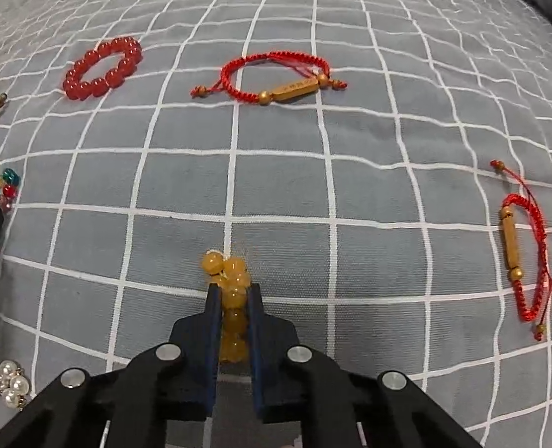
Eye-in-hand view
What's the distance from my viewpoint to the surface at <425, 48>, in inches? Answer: 8.1 in.
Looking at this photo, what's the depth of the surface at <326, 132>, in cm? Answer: I'd say 16.4 cm.
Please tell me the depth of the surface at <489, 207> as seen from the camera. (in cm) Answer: Estimated at 14.8 cm.
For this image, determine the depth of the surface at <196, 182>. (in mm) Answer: Maybe 149 mm.
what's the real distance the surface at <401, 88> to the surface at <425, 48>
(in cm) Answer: 7.4 cm
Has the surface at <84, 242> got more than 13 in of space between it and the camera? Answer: No
